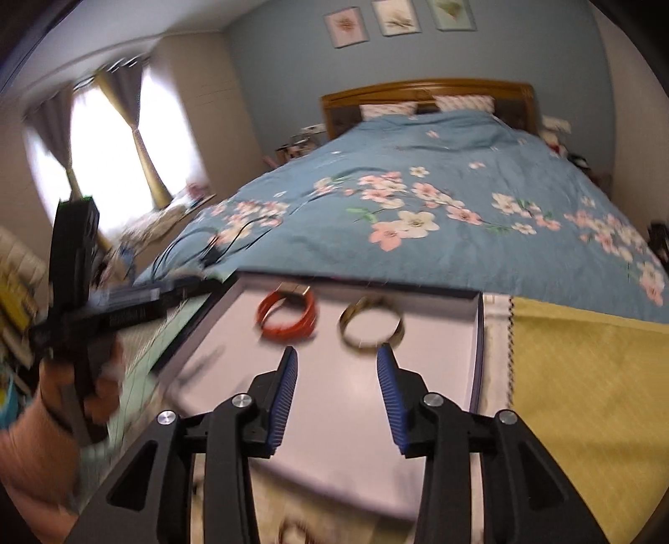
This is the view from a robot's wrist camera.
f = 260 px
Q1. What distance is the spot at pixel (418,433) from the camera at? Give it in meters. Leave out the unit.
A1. 0.066

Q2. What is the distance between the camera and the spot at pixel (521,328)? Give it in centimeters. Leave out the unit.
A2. 19.0

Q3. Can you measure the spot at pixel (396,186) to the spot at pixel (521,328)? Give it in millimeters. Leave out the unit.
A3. 560

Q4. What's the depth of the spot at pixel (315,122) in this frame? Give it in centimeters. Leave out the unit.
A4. 212.3

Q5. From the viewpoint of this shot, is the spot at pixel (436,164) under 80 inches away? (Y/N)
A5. Y

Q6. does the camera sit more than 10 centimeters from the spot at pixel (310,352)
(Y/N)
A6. Y

